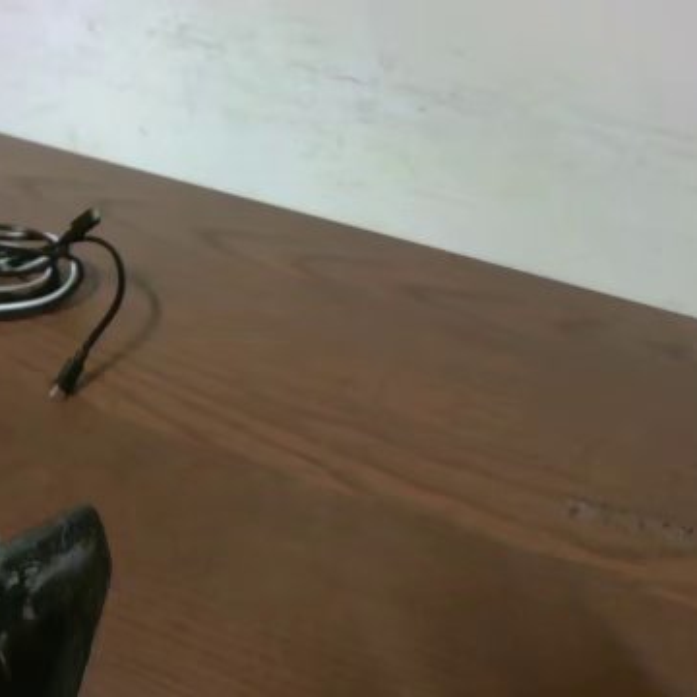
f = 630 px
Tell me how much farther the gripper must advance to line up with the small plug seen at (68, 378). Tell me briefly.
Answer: 250 mm along the approach axis.
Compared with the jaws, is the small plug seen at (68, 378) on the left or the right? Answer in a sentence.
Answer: It's left for the small plug seen at (68, 378).
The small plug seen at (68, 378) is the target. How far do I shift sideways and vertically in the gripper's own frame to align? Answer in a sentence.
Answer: The gripper should go 200 mm left and 97 mm down.
